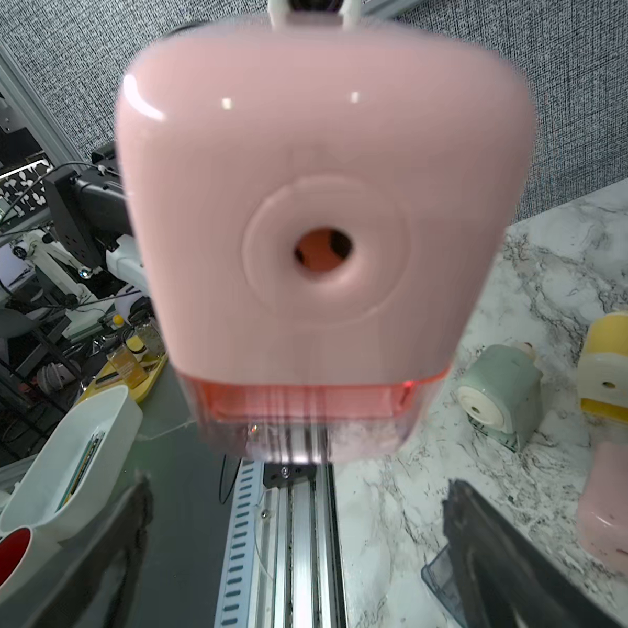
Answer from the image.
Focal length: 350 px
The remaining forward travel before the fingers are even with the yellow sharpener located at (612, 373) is 18.6 centimetres.
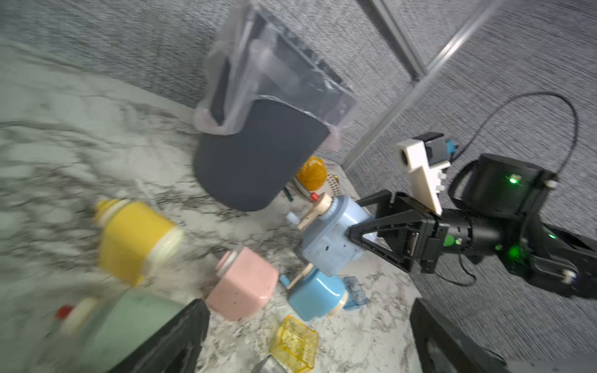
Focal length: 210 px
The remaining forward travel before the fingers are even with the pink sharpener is 10.5 centimetres.
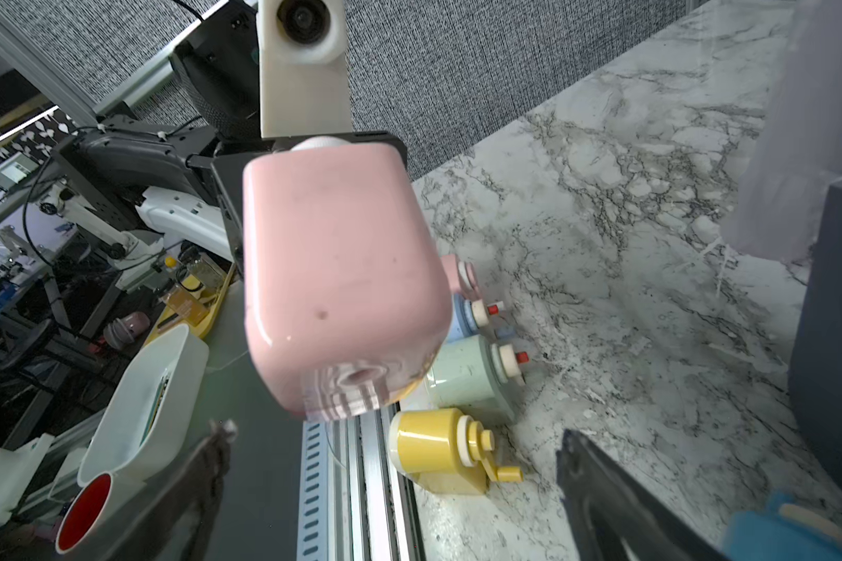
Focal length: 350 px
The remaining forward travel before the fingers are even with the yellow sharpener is 12.3 centimetres.
